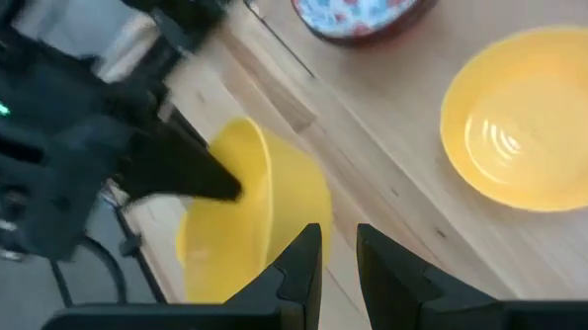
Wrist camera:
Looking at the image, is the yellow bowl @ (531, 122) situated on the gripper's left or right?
right
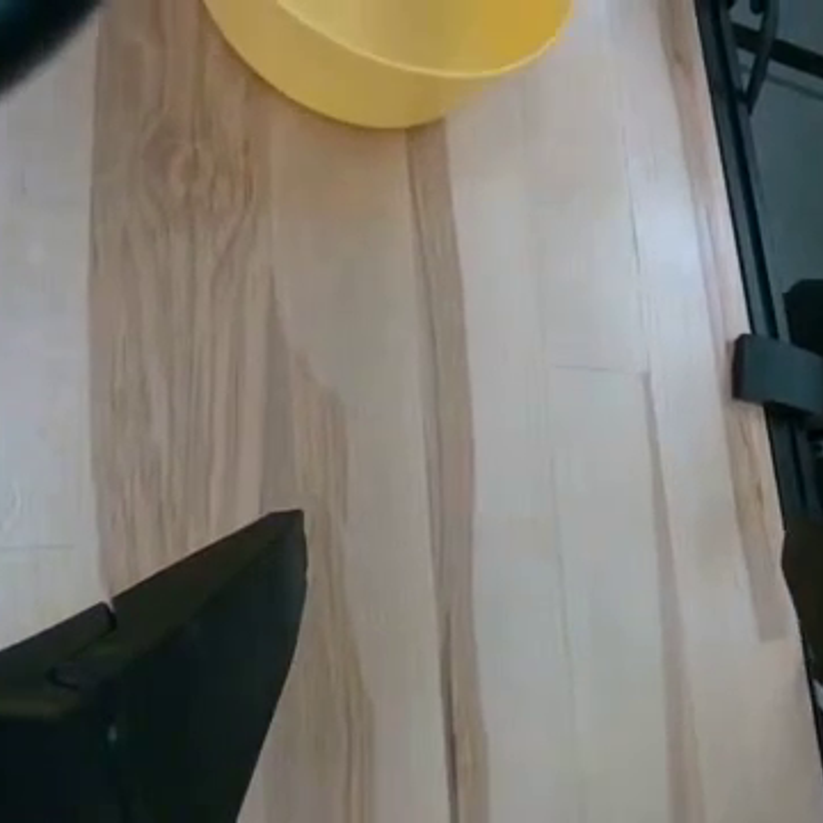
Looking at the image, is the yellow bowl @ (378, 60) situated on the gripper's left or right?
left
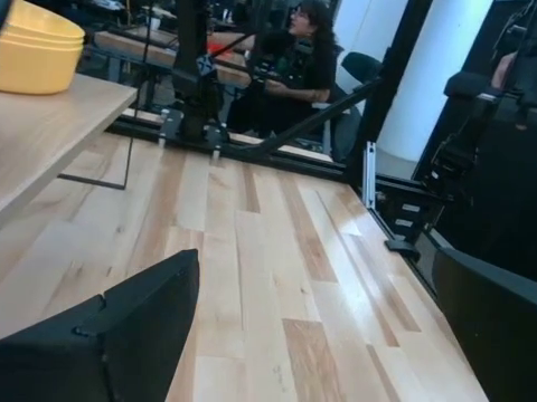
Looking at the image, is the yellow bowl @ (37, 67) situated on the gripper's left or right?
left
